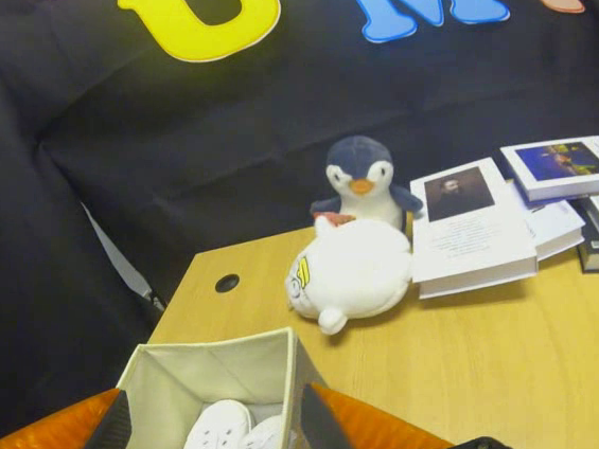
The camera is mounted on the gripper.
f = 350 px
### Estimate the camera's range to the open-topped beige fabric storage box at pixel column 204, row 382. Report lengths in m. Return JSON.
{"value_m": 0.359}

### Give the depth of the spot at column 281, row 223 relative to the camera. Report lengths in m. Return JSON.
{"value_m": 0.884}

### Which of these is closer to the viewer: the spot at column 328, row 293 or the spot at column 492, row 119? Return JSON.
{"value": "spot at column 328, row 293"}

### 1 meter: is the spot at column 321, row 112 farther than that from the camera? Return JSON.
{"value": false}

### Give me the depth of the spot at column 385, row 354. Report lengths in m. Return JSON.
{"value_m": 0.421}

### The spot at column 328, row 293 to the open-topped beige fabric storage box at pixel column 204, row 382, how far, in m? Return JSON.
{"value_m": 0.207}

